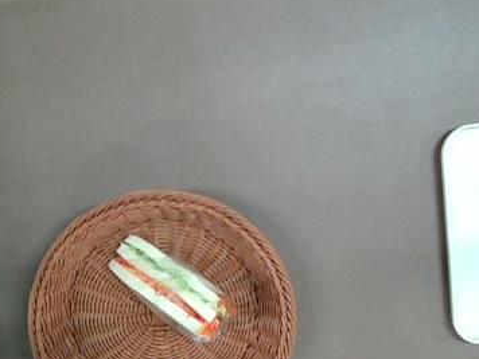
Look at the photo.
Would recording the width of the sandwich in place of the width of the basket seen at 86,340 overestimate or underestimate the true width of the basket seen at 86,340?
Answer: Underestimate
Is there more horizontal room between the basket seen at 86,340 and the right edge of the photo than between it and the left edge?
Answer: Yes
At the same range, which of the sandwich or the basket seen at 86,340 would return more points to a depth camera?
Answer: The basket
